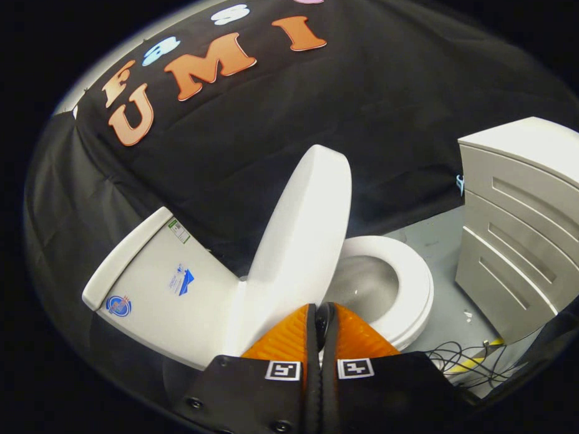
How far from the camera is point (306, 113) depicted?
86.1 centimetres

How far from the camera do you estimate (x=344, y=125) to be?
897 millimetres

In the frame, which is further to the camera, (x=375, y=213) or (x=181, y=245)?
(x=375, y=213)

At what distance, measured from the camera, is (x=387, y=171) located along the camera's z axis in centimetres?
103.9

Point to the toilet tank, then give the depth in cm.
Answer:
[164, 291], 37.1 cm

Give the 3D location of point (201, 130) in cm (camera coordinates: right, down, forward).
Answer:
(-47.2, -50.1, 86.7)

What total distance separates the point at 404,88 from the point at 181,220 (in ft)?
5.34

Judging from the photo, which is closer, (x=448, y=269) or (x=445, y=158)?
(x=448, y=269)

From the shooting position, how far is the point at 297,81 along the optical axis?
0.76 meters

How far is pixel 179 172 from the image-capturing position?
994 millimetres

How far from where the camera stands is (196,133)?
0.87m

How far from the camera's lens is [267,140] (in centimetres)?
93.5

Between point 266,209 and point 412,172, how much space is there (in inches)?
36.08

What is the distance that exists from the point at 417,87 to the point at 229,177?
47.83 inches

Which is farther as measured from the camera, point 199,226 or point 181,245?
point 199,226

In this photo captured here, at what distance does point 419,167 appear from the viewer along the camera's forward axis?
3.283ft

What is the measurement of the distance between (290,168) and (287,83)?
522 mm

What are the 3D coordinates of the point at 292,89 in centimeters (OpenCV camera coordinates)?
(-1.6, -70.7, 78.2)
